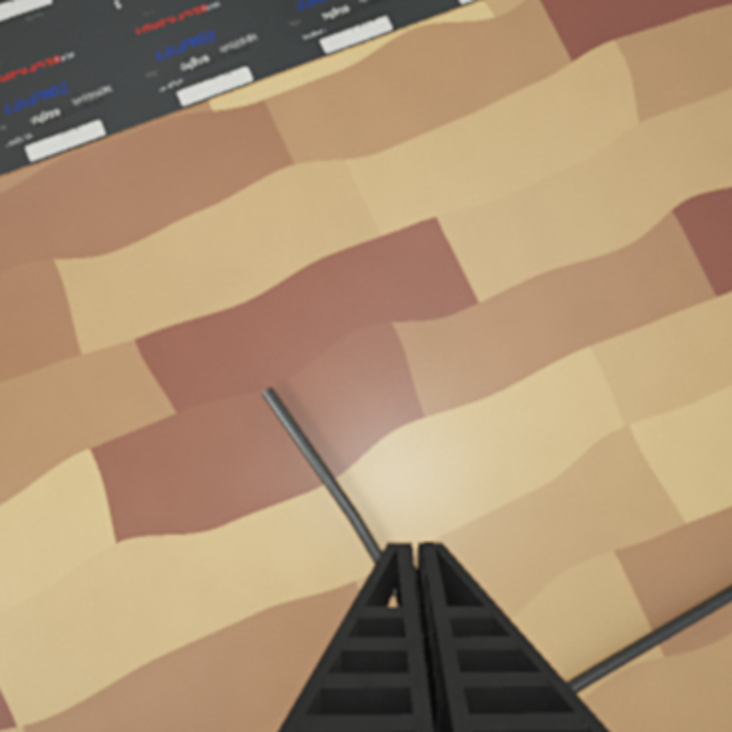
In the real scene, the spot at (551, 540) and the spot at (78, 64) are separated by 45.9 inches, point to point.
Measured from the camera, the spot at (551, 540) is 8.5 inches away.
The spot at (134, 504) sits 8.3 inches from the camera.
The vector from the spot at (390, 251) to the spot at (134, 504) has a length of 4.8 inches.
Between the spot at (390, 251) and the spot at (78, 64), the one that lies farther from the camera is the spot at (78, 64).
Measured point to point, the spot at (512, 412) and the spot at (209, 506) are 4.2 inches apart.
